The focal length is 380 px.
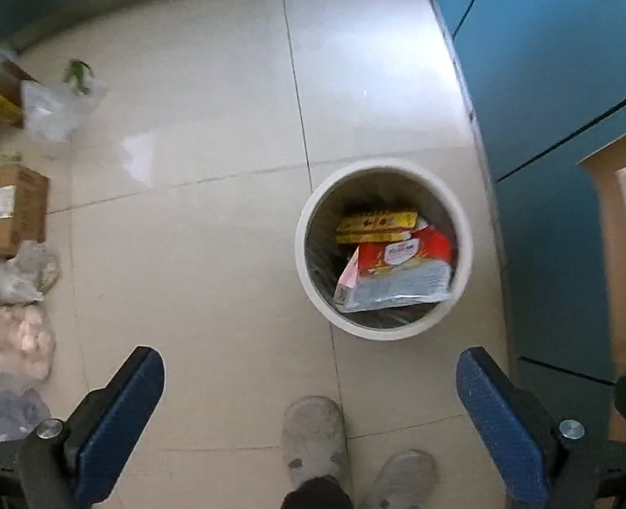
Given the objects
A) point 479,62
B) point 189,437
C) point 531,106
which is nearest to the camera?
point 531,106

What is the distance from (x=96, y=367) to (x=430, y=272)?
72.6 centimetres

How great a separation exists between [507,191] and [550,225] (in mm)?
141

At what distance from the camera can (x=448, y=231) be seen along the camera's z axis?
530 mm

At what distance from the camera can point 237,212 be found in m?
0.75

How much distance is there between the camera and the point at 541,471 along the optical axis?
0.06 meters

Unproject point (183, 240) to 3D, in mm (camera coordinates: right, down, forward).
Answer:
(-269, -28, 744)

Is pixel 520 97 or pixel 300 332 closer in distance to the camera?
pixel 520 97

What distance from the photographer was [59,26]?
75.0 cm

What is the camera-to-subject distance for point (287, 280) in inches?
29.24

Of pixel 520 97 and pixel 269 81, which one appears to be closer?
pixel 520 97

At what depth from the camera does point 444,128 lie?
764 mm

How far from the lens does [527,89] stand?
465mm

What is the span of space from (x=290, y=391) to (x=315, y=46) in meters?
0.77

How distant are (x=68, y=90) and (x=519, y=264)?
3.513 feet

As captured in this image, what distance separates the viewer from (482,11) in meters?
0.51

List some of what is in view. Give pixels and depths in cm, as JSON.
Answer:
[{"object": "white trash bin", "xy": [385, 250], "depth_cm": 57.8}, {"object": "cardboard box", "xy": [8, 213], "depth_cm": 60.1}]

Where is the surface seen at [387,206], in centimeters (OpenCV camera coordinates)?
(12.8, -8.2, 62.9)
